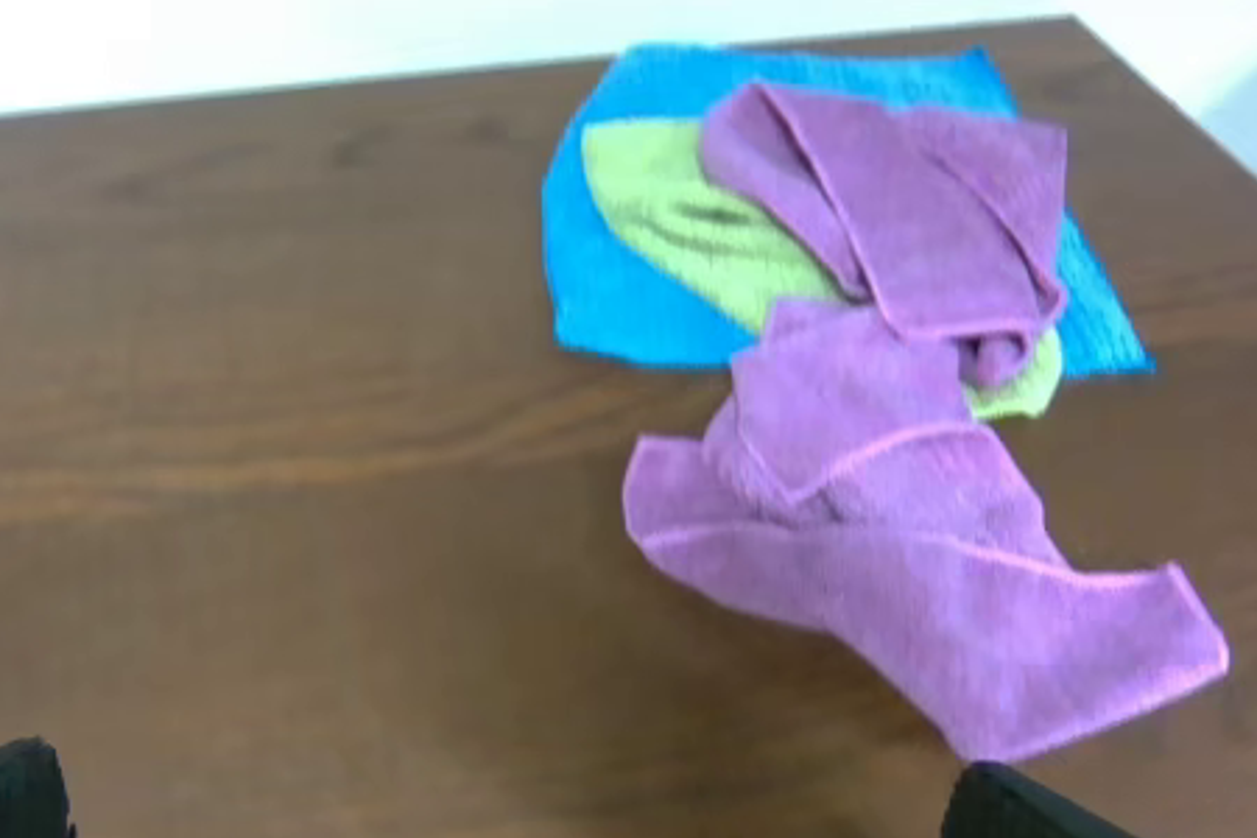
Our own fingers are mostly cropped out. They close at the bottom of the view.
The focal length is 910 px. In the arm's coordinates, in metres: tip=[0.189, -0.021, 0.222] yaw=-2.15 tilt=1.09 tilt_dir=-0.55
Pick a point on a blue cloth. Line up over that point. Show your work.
Blue cloth: pixel (635, 317)
Spot straight below the gripper: below the picture
Offset right in the picture ≈ 0.056 m
Offset up in the picture ≈ 0.331 m
Picture right, in the arm's axes = (cos(yaw), sin(yaw)) = (cos(-2.15), sin(-2.15)) = (-0.547, -0.837)
Picture up, in the arm's axes = (-sin(yaw), cos(yaw)) = (0.837, -0.547)
Move = offset right × picture right + offset up × picture up = 0.056 × (-0.547, -0.837) + 0.331 × (0.837, -0.547) = (0.246, -0.228) m
Goal = tip + move = (0.189, -0.021) + (0.246, -0.228) = (0.435, -0.249) m
Distance to move = √(0.246² + (-0.228)²) = 0.335 m
Lined up before moving (within 0.02 m)? 0.335 ≥ 0.02, so no
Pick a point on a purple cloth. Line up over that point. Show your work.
Purple cloth: pixel (847, 509)
Spot straight below the gripper: below the picture
Offset right in the picture ≈ 0.128 m
Offset up in the picture ≈ 0.189 m
Picture right, in the arm's axes = (cos(yaw), sin(yaw)) = (cos(-2.15), sin(-2.15)) = (-0.547, -0.837)
Picture up, in the arm's axes = (-sin(yaw), cos(yaw)) = (0.837, -0.547)
Move = offset right × picture right + offset up × picture up = 0.128 × (-0.547, -0.837) + 0.189 × (0.837, -0.547) = (0.088, -0.211) m
Goal = tip + move = (0.189, -0.021) + (0.088, -0.211) = (0.277, -0.232) m
Distance to move = √(0.088² + (-0.211)²) = 0.229 m
Lined up before moving (within 0.02 m)? 0.229 ≥ 0.02, so no
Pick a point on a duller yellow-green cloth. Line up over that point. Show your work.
Duller yellow-green cloth: pixel (685, 222)
Spot straight below the gripper: below the picture
Offset right in the picture ≈ 0.085 m
Offset up in the picture ≈ 0.378 m
Picture right, in the arm's axes = (cos(yaw), sin(yaw)) = (cos(-2.15), sin(-2.15)) = (-0.547, -0.837)
Picture up, in the arm's axes = (-sin(yaw), cos(yaw)) = (0.837, -0.547)
Move = offset right × picture right + offset up × picture up = 0.085 × (-0.547, -0.837) + 0.378 × (0.837, -0.547) = (0.270, -0.278) m
Goal = tip + move = (0.189, -0.021) + (0.270, -0.278) = (0.459, -0.299) m
Distance to move = √(0.270² + (-0.278)²) = 0.388 m
Lined up before moving (within 0.02 m)? 0.388 ≥ 0.02, so no
